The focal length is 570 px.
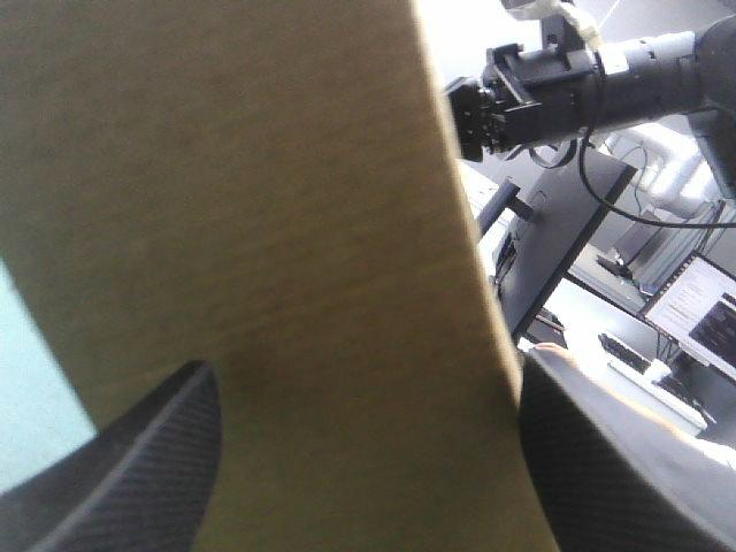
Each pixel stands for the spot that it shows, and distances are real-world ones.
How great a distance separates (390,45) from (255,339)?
65 mm

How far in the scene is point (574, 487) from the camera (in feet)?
0.308

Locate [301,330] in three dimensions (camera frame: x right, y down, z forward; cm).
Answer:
(-1.3, 1.7, 11.9)

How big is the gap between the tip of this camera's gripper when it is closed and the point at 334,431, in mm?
13

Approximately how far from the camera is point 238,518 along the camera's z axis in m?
0.132

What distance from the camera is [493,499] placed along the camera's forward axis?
129 mm

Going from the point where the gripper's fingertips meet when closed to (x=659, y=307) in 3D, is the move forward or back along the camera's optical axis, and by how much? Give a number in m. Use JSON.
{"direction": "forward", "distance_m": 1.757}

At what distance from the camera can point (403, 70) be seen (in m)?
0.105

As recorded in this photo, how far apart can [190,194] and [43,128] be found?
0.098 ft

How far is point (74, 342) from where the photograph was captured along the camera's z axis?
122 mm

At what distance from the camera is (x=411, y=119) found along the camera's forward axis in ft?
0.351

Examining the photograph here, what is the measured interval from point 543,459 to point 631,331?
1.730m

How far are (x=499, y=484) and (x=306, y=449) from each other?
4.4cm

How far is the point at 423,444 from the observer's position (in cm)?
12.6

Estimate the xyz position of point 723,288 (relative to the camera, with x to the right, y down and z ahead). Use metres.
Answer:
(1.146, 0.128, 1.829)

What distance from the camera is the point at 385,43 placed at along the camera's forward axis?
0.340 ft

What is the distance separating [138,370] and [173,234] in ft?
0.105

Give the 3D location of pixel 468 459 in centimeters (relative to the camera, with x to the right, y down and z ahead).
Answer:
(2.3, 4.7, 12.7)

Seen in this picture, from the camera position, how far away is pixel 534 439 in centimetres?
11.0

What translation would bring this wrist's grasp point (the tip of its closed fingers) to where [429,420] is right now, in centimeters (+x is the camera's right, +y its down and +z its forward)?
(1.3, 0.6, 0.4)

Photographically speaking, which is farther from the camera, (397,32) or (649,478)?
(397,32)

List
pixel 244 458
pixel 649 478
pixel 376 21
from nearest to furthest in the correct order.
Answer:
pixel 649 478 < pixel 376 21 < pixel 244 458

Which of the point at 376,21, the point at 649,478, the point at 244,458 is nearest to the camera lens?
the point at 649,478

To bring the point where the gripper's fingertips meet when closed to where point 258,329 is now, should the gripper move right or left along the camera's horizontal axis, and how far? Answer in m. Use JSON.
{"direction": "left", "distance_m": 0.024}

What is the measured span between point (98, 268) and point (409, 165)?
67 mm

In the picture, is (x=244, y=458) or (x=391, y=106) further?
(x=244, y=458)
